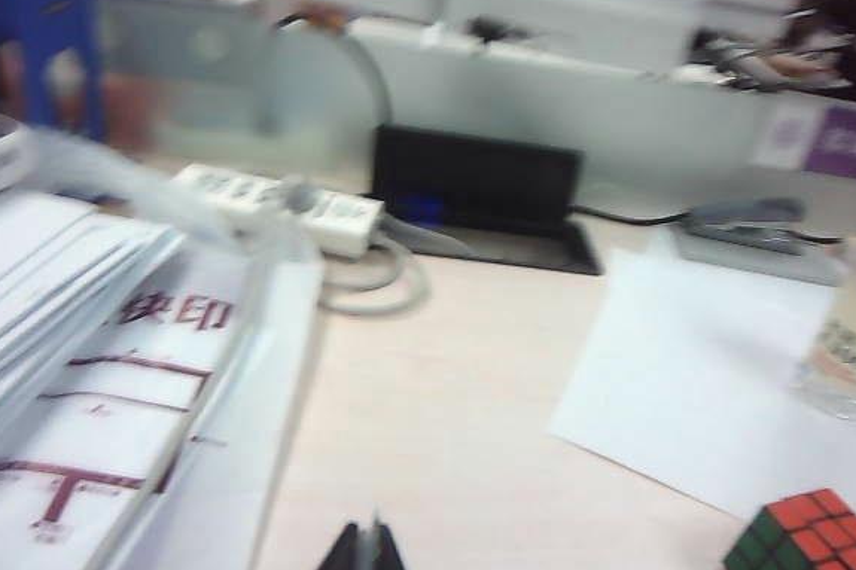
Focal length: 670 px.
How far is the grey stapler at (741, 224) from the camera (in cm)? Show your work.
Real size ≈ 11.7 cm
Endpoints: (682, 222), (788, 226)
Size in pixels = √((788 − 682)² + (226 − 222)²) = 106 px
Distance from the camera = focal length × real size ÷ size in pixels = 670 × 11.7 ÷ 106 = 74.0 cm
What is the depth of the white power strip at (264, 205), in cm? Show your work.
Real size ≈ 18.6 cm
Endpoints: (181, 185), (373, 232)
Size in pixels = √((373 − 181)² + (232 − 185)²) = 198 px
Distance from the camera = focal length × real size ÷ size in pixels = 670 × 18.6 ÷ 198 = 62.9 cm
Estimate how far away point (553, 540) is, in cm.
41.3
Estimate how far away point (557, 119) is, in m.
0.767
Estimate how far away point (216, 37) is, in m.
0.711
